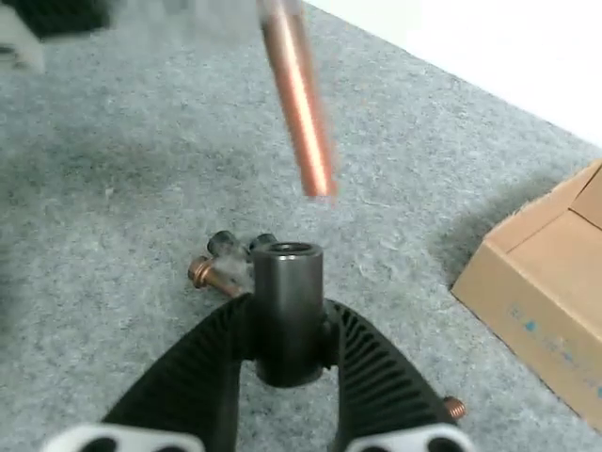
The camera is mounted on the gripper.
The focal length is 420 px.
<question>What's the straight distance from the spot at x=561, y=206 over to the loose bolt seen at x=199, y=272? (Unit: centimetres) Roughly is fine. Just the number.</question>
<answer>26</answer>
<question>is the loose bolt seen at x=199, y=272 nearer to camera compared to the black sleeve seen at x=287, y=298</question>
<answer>nope</answer>
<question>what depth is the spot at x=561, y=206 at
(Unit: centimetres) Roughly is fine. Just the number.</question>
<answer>32</answer>
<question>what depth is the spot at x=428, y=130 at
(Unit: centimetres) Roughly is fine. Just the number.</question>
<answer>40</answer>
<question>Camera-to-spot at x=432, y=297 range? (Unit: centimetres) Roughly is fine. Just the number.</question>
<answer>26</answer>
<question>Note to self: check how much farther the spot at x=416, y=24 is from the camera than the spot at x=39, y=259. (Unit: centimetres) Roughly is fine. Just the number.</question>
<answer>24</answer>
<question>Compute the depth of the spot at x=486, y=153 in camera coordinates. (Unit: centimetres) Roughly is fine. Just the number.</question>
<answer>38</answer>
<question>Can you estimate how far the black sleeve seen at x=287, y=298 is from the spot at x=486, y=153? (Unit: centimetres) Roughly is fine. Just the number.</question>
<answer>33</answer>
